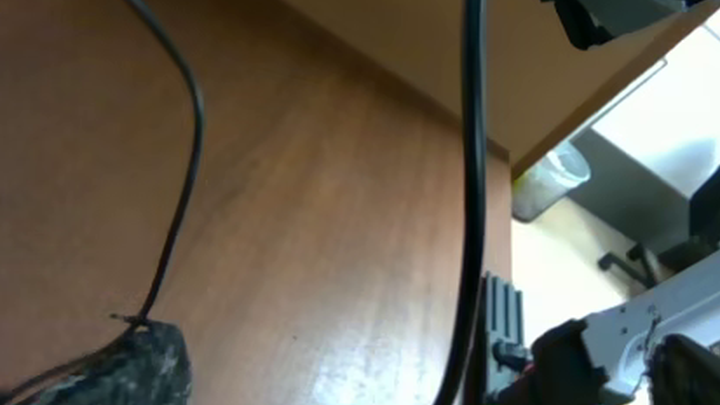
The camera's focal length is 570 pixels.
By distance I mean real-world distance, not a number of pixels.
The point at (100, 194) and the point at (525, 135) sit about 69.5 cm from each other.
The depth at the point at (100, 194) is 53.7 cm.
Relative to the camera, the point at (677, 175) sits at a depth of 266.7 cm.
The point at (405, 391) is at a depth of 57.4 cm.
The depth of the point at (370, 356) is 57.9 cm.
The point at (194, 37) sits 74.5 cm from the camera.
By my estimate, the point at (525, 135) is 97.9 cm from the camera.
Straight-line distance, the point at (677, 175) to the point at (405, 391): 262.2 cm.
